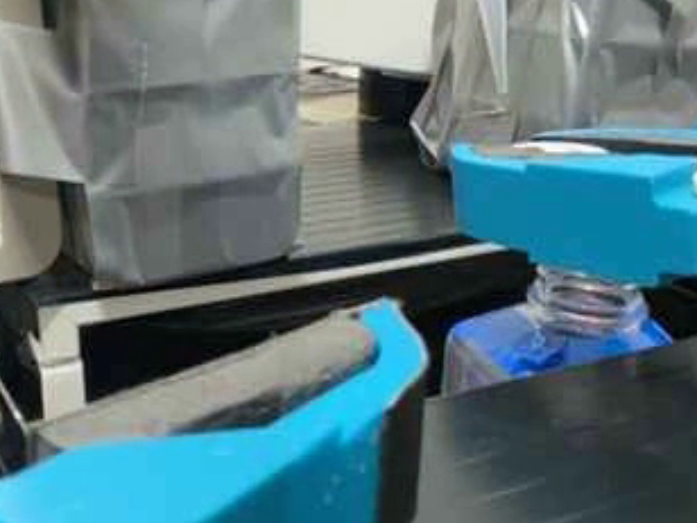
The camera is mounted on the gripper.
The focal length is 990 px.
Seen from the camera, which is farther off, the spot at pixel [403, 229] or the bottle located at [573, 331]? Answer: The spot at pixel [403, 229].
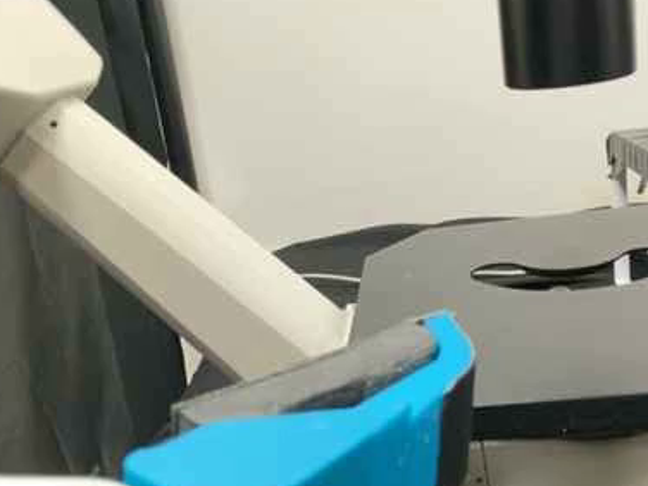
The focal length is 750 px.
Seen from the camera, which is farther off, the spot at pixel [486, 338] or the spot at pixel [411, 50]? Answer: The spot at pixel [411, 50].
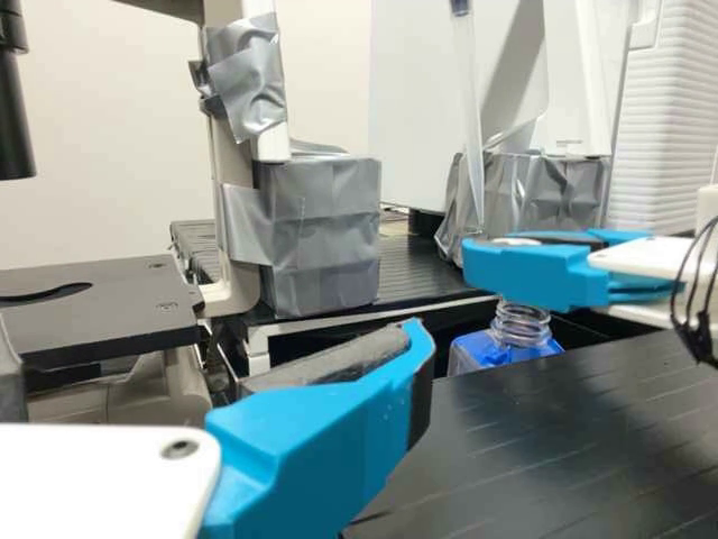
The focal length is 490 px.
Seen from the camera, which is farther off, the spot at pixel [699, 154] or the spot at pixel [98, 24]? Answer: The spot at pixel [98, 24].
